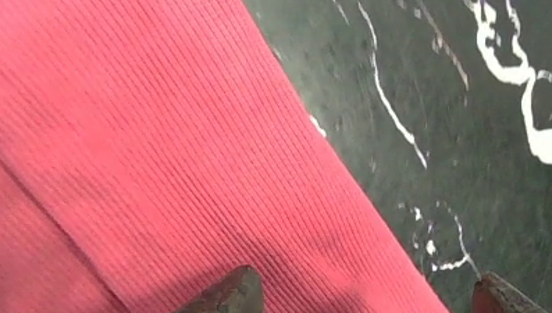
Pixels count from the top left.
- Along the viewing direction, how far away is pixel 282,95?
A) 28.9 cm
B) 104.8 cm
C) 15.2 cm
D) 55.1 cm
- C) 15.2 cm
- Depth of pixel 499,14 from the viewer?
A) 9.1 cm
B) 41.1 cm
C) 87.2 cm
D) 19.4 cm
- D) 19.4 cm
- Does pixel 95,85 fall at a range of less than 6.6 cm from the camera?
A) No
B) Yes
- A) No
- Depth of pixel 447,198 from the viewer?
A) 92.3 cm
B) 54.8 cm
C) 32.6 cm
D) 19.4 cm
- D) 19.4 cm
- Not the pixel distance, the real one: how far is pixel 494,42 from pixel 6,189?
A) 20.9 cm
B) 14.8 cm
- B) 14.8 cm
- please estimate depth for pixel 159,171
A) 14.1 cm
B) 26.0 cm
- A) 14.1 cm
- Which of these is closer to the viewer: pixel 494,42 or pixel 6,189?
A) pixel 494,42
B) pixel 6,189
- B) pixel 6,189
